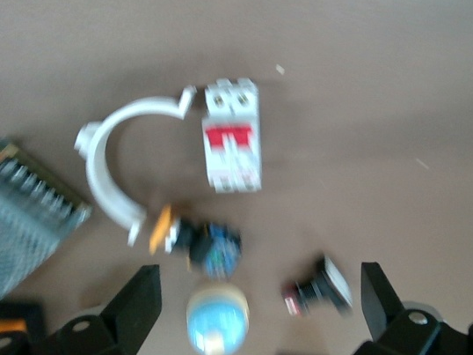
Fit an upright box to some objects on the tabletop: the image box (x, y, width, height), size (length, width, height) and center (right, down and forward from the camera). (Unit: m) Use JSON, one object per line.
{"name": "white circuit breaker", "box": [202, 78, 59, 115], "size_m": [0.080, 0.038, 0.067], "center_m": [0.000, -0.033, 0.268]}
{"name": "white plastic clamp", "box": [75, 86, 121, 160], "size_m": [0.153, 0.075, 0.018], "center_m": [-0.097, -0.023, 0.310]}

